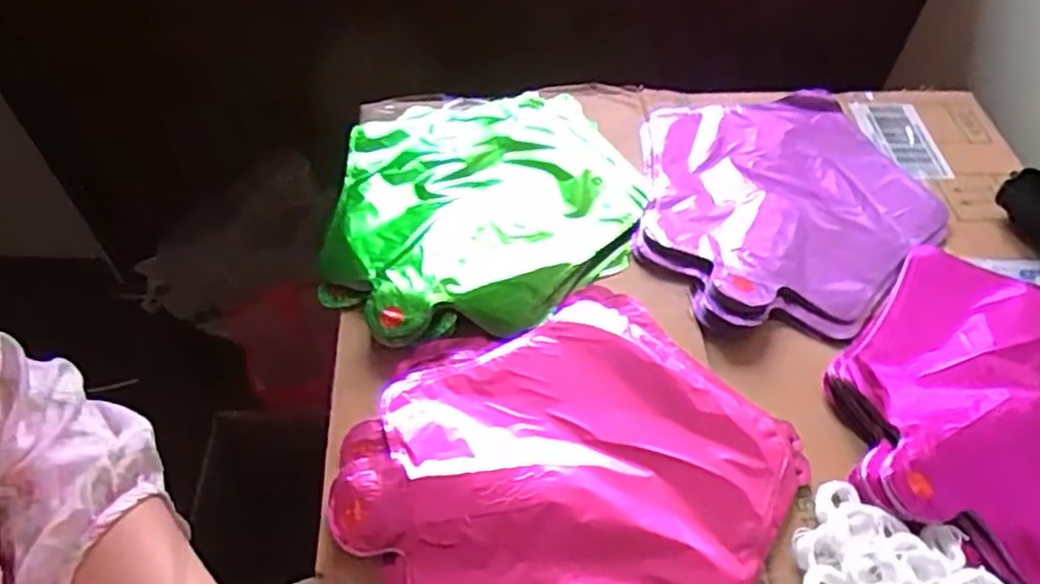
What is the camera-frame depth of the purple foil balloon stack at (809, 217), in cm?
56.7
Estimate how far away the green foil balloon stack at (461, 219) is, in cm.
54.6
